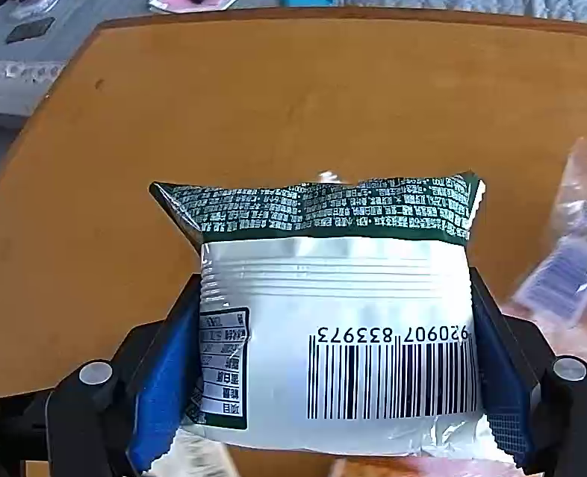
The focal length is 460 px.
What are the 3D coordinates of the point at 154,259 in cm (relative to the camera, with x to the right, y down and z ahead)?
(-8.7, 1.5, 27.8)

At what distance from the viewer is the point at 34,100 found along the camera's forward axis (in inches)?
39.16

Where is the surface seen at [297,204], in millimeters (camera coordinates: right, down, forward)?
(1, -7, 103)

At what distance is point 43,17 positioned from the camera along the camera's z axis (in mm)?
1054

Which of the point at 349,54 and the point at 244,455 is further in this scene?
the point at 349,54

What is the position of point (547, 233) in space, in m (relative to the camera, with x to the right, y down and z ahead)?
(0.136, 0.001, 0.221)

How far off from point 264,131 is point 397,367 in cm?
24.1

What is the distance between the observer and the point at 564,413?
0.06m

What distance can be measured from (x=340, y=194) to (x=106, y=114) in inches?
12.61

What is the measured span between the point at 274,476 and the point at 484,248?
0.16 m

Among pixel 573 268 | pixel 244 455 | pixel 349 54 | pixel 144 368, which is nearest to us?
pixel 144 368

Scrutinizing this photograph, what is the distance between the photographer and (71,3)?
3.463ft

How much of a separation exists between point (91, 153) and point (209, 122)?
0.346ft

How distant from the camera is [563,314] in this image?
0.525ft

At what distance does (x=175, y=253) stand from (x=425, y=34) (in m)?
0.24

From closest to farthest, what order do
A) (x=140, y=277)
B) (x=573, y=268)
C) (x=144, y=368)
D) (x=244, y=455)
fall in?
(x=144, y=368) → (x=573, y=268) → (x=244, y=455) → (x=140, y=277)

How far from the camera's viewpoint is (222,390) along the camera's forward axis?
9.0 centimetres

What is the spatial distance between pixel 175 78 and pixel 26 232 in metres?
0.18

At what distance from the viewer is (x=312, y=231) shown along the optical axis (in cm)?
9.8

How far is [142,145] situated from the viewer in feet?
1.07

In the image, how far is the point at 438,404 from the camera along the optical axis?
0.08 m

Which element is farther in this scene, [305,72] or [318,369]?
[305,72]
